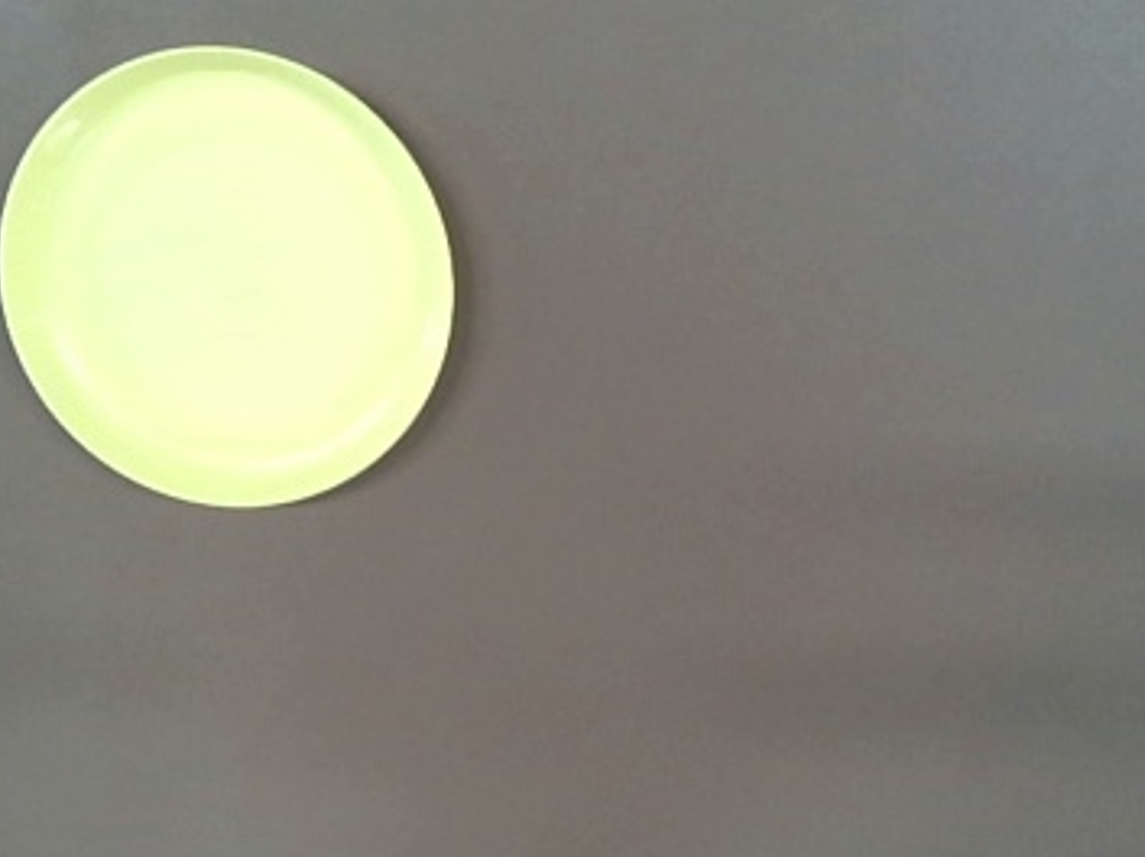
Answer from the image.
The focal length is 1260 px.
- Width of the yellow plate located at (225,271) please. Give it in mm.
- 186mm
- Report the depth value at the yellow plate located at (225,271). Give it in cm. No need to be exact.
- 52cm
